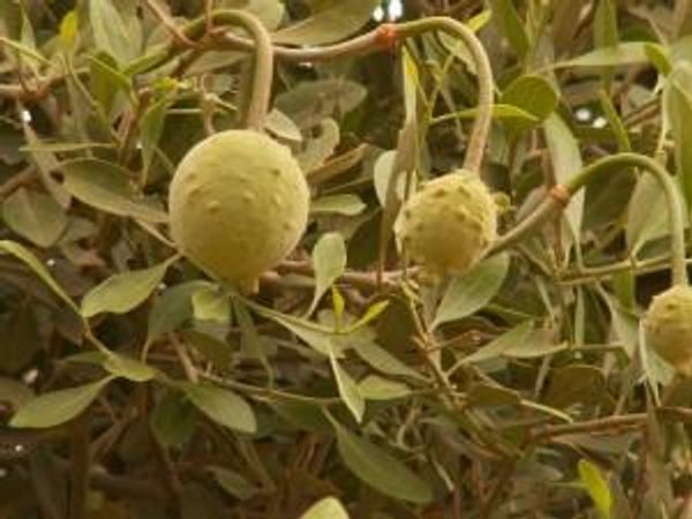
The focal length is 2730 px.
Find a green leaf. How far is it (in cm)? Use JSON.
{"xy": [565, 164], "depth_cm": 101.6}
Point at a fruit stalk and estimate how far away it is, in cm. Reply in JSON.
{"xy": [343, 51], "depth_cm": 91.1}
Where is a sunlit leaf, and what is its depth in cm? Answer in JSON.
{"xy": [108, 189], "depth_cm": 98.3}
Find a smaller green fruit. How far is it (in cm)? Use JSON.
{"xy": [449, 224], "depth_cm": 84.0}
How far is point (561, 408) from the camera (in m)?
1.070
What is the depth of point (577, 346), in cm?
106.4
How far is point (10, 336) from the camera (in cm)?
108.9
